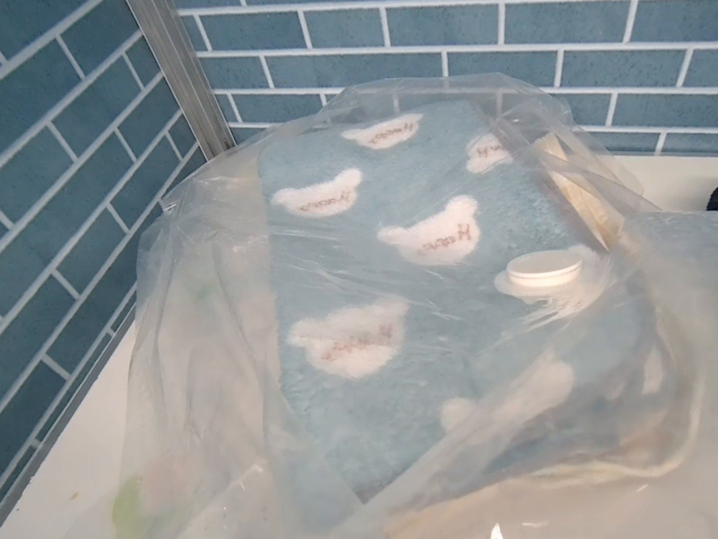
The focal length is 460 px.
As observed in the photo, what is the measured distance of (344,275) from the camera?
0.321 metres

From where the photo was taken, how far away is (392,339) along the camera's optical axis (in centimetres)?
27.4

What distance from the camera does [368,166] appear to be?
0.406m

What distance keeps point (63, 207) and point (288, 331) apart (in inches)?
12.09

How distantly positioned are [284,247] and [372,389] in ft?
0.469

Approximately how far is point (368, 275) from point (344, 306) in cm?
2.8

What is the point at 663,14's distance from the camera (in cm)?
42.5

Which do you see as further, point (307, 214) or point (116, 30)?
point (116, 30)

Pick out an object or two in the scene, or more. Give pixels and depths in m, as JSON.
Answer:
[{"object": "white valve cap", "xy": [542, 273], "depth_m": 0.280}]

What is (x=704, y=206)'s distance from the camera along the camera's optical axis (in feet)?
1.373

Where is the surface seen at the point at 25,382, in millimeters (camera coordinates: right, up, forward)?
(-286, -97, 448)

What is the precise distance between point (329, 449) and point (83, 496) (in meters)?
0.233

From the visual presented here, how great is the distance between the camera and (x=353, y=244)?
343 millimetres

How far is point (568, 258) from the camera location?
11.13 inches

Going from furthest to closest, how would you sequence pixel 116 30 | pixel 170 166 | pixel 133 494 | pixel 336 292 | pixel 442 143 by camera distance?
1. pixel 170 166
2. pixel 116 30
3. pixel 442 143
4. pixel 133 494
5. pixel 336 292

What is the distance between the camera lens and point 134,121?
0.570 metres

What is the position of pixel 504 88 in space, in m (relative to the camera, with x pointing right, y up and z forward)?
(0.158, 0.177, 0.504)

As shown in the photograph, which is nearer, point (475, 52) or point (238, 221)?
point (238, 221)
